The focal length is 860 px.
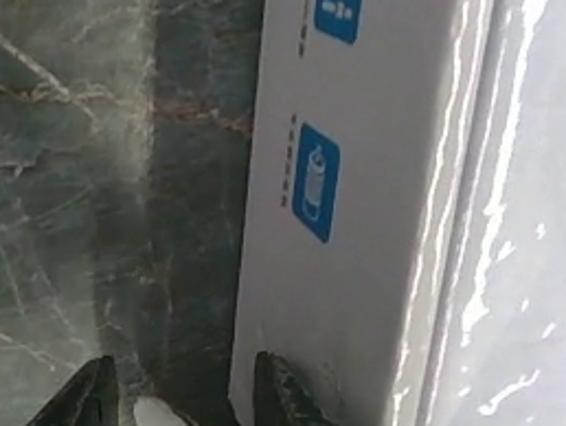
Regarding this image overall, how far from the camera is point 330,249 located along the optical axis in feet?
0.439

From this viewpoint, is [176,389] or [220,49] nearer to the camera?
[220,49]

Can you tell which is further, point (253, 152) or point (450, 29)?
point (253, 152)

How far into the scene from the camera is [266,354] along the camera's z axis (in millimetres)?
153

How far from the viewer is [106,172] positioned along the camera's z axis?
15.5cm

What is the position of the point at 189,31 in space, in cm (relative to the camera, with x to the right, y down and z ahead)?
(-1.7, -3.2, 15.3)

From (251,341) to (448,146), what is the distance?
7.4 centimetres

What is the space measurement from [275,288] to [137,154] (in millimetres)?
35

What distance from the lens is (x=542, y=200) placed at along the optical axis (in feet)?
0.378

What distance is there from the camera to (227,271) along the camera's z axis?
0.566 ft

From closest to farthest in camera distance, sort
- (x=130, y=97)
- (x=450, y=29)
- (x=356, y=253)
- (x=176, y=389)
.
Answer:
(x=450, y=29) < (x=356, y=253) < (x=130, y=97) < (x=176, y=389)

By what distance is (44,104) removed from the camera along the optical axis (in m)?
0.147

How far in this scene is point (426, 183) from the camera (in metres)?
0.110

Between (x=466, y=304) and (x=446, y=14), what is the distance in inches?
1.50

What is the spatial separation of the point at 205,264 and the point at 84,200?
0.028 m

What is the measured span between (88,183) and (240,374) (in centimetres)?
5.1

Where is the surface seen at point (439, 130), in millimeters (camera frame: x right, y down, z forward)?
(19, -10, 107)

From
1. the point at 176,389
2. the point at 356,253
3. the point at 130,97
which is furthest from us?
the point at 176,389

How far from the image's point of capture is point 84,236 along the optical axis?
0.158m

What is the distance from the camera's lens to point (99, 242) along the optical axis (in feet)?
0.523

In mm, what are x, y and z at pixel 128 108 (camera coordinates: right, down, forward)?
(-28, -18, 153)
